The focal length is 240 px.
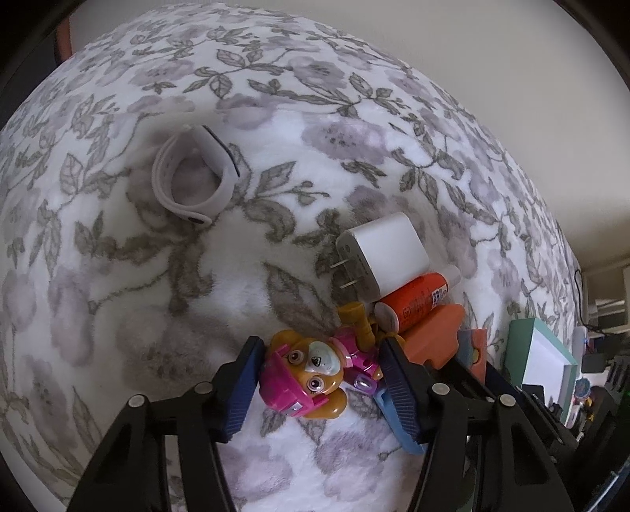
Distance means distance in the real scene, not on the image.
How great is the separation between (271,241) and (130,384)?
0.116 meters

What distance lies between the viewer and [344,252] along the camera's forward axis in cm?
13.8

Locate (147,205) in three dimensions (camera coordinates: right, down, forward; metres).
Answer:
(-0.103, -0.043, 0.114)

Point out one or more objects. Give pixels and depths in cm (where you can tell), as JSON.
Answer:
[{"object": "blue strip", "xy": [389, 417], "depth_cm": 12.2}, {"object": "flowered blanket", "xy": [275, 117], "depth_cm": 14.1}, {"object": "white charger", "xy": [384, 252], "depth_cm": 12.5}, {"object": "white watch band", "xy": [193, 177]}]

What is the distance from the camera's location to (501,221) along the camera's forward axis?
214mm

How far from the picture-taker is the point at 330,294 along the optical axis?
138 mm

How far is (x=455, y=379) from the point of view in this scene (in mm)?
129

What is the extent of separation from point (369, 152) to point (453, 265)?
0.112 metres

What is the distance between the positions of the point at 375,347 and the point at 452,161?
0.208 metres

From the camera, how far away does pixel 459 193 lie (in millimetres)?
195

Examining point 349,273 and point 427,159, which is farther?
point 427,159

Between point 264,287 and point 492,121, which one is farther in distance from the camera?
point 492,121

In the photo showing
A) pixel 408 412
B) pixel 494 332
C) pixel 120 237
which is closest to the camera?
pixel 408 412

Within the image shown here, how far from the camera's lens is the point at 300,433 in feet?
0.377

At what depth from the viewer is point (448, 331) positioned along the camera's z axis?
0.438ft

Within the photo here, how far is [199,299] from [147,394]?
0.205 ft

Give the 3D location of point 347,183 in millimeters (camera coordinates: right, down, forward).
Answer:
(20, -65, 158)

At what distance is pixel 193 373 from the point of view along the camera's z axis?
0.347 ft
